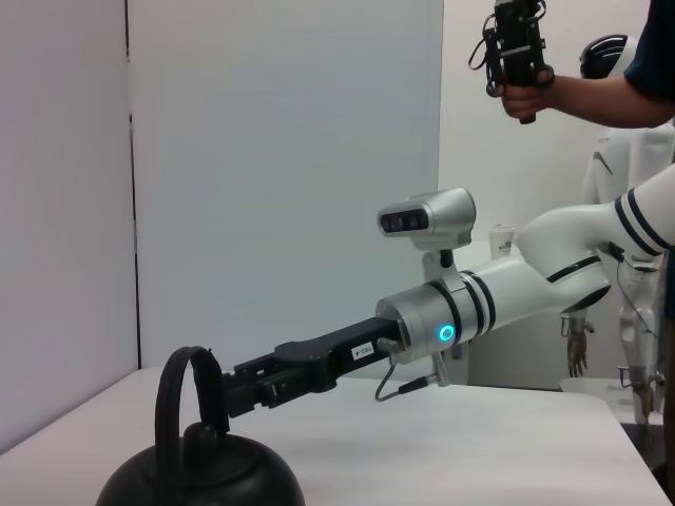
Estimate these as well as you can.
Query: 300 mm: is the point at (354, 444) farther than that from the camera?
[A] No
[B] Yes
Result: B
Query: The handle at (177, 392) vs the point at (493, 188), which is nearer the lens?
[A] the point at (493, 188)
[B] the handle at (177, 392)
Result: B
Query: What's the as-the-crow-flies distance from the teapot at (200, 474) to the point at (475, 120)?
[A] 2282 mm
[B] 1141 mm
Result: A
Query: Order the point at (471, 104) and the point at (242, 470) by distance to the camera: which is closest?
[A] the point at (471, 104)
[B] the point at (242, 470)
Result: B
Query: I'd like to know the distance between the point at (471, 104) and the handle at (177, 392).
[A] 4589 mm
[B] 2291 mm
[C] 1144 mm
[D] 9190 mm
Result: B
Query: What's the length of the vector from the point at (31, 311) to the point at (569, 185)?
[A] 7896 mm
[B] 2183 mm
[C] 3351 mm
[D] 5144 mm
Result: B
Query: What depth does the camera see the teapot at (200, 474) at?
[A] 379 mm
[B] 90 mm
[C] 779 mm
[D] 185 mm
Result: A
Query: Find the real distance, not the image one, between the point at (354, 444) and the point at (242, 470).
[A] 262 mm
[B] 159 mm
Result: A
